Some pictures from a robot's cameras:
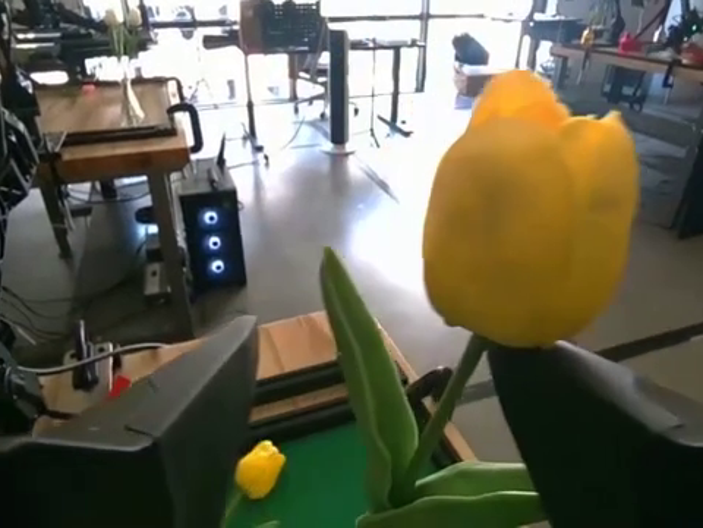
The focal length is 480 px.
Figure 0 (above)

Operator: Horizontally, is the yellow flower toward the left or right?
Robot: right
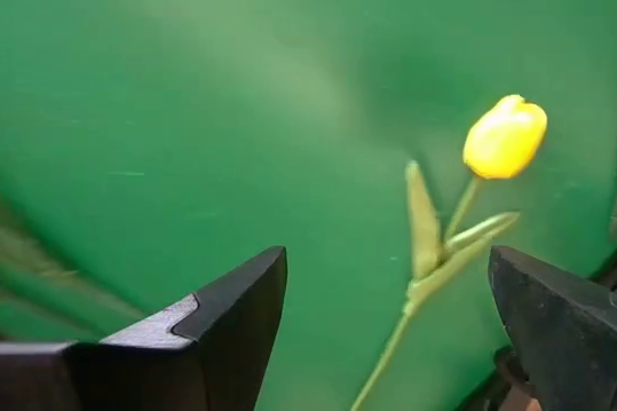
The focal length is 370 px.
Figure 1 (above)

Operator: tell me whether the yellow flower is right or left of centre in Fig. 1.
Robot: right
